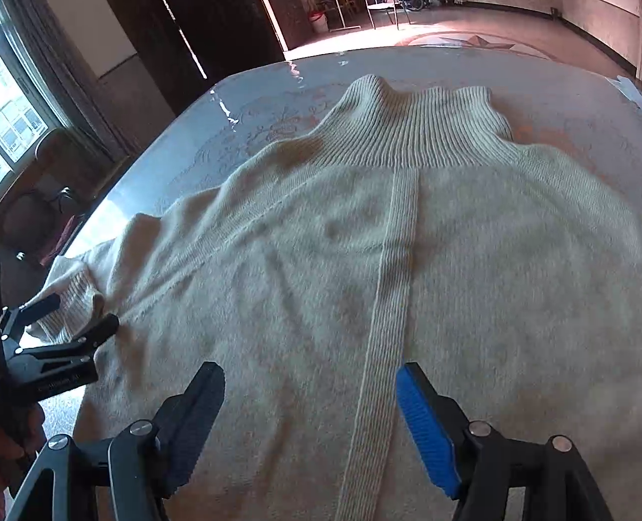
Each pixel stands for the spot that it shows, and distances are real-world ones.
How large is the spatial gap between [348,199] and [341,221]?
2.2 cm

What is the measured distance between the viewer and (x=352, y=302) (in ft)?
0.57

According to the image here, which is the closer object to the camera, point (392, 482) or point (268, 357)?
point (392, 482)

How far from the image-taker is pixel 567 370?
0.370ft

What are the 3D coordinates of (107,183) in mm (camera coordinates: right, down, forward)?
(-1574, -612, 1855)

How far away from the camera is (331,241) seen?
0.20 metres

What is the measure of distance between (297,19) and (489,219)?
17.206 feet

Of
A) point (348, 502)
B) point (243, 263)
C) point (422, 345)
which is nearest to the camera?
point (348, 502)

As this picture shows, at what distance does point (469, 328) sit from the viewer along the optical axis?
0.14 m

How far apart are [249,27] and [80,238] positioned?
3124 millimetres

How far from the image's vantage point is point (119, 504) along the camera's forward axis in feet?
0.12

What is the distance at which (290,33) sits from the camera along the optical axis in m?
3.73

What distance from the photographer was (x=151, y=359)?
0.19 m

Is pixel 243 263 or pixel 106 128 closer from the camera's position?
pixel 243 263

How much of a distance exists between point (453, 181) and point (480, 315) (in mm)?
109

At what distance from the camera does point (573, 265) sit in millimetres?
144

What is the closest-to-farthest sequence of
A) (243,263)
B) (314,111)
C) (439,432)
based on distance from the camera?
(439,432) < (243,263) < (314,111)

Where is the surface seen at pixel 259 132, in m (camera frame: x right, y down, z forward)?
(-0.071, -0.154, 0.341)

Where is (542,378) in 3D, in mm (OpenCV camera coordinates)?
(111, 55, 116)

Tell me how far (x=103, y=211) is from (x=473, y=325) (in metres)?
0.48

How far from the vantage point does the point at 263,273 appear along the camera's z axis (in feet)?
0.67

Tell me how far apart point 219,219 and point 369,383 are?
18.6cm

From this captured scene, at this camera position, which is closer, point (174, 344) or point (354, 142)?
point (174, 344)
